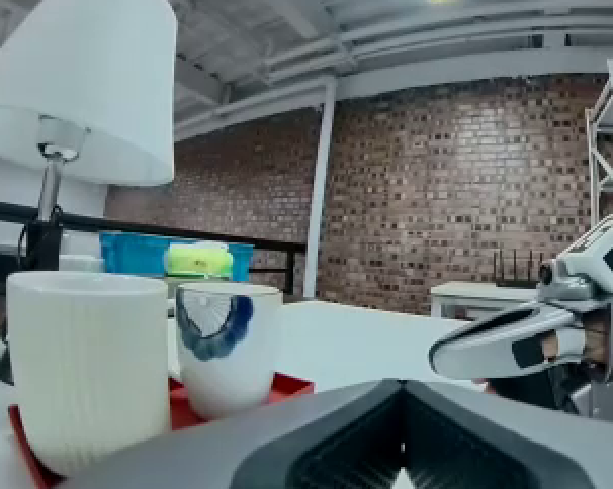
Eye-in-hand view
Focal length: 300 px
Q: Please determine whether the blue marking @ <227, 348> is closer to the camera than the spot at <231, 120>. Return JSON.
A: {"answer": true}
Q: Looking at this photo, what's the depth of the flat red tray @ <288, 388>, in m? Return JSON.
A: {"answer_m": 0.26}
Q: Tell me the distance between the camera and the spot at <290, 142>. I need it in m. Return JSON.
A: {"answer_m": 3.06}
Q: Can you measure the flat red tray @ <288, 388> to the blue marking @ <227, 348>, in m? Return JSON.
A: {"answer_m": 0.09}
